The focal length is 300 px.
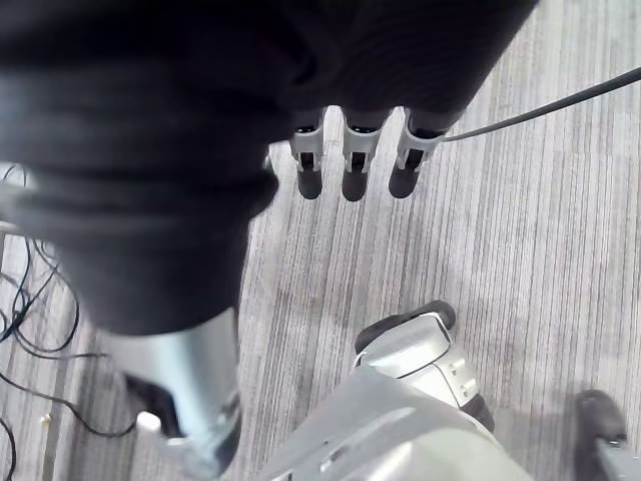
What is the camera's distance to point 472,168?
1.888 feet

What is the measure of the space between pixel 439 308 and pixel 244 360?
0.399m

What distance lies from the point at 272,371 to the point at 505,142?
2.060ft

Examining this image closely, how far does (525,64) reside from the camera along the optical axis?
0.579 metres

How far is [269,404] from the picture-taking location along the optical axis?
0.611 metres

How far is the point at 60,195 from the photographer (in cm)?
5.9

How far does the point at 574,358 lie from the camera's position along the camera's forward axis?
50.1 centimetres

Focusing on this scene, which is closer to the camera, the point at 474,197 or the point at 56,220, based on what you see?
the point at 56,220

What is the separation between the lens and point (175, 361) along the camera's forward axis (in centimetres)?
8.7

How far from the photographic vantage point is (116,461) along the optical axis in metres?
0.667

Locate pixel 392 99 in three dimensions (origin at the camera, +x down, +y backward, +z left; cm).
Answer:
(-3.6, -7.2, -1.9)

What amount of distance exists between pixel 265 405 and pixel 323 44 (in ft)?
2.176

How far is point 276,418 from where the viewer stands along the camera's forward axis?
60.3 centimetres

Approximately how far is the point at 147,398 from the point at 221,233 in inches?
2.30

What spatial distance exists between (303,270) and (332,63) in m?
0.572

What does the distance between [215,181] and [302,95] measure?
25 mm

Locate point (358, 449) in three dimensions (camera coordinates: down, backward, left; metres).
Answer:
(0.082, -0.126, -0.019)

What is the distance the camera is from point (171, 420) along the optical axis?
9.4cm

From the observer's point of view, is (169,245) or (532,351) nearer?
(169,245)

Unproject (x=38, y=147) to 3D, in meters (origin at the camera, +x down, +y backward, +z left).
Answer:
(-0.018, -0.053, 0.048)
